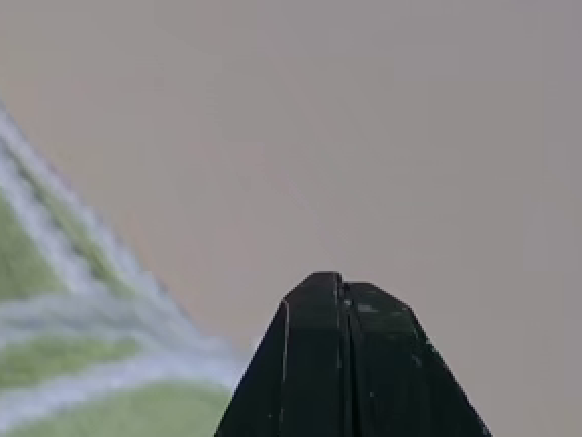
Q: What depth would a depth sensor at the camera report for the spot at (324,255)?
A) 83.9 cm B) 23.6 cm C) 158.3 cm D) 44.5 cm
A: B)
Q: What depth would a depth sensor at the camera report for the spot at (568,359)?
A) 30.3 cm B) 21.6 cm
A: B)
Q: What depth would a depth sensor at the camera report for the spot at (397,253)?
A) 6.0 cm B) 15.1 cm C) 9.5 cm D) 24.0 cm
A: D)
